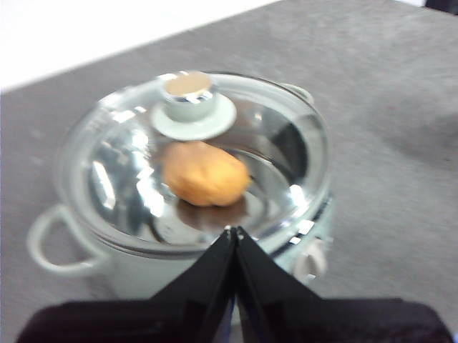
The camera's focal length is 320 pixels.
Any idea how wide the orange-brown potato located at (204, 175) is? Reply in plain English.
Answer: In reality, the orange-brown potato located at (204, 175) is 6.6 cm wide.
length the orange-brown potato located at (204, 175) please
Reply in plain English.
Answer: The longest side of the orange-brown potato located at (204, 175) is approximately 9.5 cm.
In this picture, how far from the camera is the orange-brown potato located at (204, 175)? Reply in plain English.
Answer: The orange-brown potato located at (204, 175) lies at roughly 32.9 cm from the camera.
